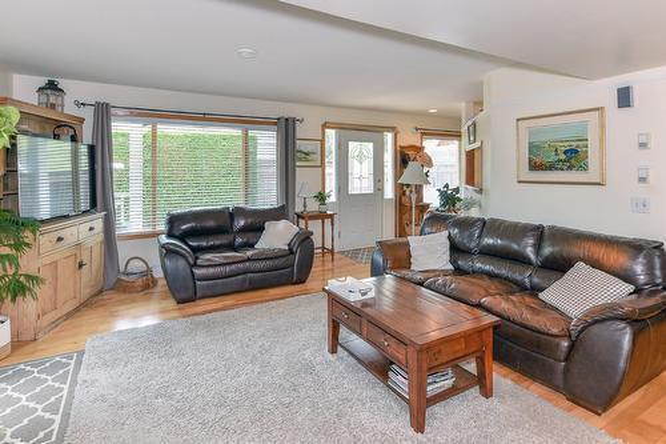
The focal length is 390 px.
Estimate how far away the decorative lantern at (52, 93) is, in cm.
408.6
